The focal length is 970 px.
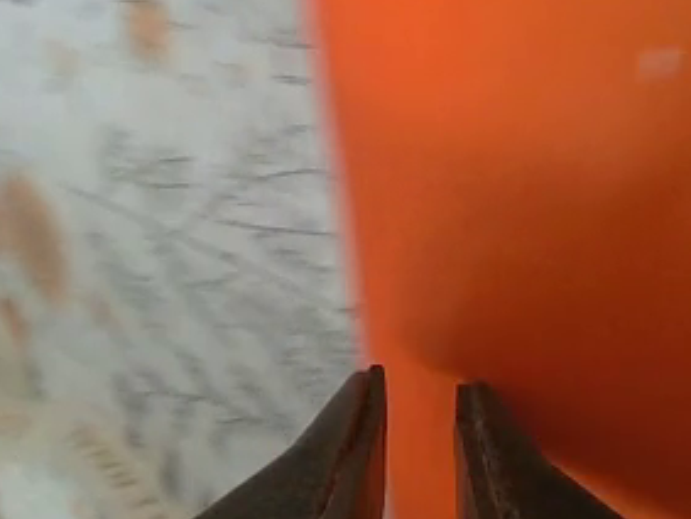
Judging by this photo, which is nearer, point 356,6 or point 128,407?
point 356,6

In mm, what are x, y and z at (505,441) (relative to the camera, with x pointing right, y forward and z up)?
(19, 111, -21)

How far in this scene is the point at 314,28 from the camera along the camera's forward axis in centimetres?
17.9

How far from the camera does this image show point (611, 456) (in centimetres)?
14.6

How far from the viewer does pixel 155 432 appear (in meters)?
0.30

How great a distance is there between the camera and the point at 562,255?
0.462 ft

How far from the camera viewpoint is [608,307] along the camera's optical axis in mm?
137

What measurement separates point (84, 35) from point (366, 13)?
112 millimetres

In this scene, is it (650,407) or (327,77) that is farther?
(327,77)

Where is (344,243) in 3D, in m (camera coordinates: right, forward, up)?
(0.000, 0.195, 0.003)

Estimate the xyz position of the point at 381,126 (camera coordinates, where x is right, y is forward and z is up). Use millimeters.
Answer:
(6, 167, 23)

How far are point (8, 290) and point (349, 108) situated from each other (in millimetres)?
222

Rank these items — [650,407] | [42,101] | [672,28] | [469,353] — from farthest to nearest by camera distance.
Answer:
[42,101], [469,353], [650,407], [672,28]

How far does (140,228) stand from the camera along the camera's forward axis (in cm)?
26.1

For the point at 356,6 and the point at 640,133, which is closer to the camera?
the point at 640,133

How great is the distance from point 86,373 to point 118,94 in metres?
0.12

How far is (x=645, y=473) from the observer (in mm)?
142

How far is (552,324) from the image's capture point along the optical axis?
0.481 ft

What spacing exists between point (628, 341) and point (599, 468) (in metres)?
0.02

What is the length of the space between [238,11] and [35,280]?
0.17m

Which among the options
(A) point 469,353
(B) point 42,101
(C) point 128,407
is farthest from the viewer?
(C) point 128,407

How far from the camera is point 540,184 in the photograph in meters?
0.14

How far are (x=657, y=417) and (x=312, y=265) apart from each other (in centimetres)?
8.9
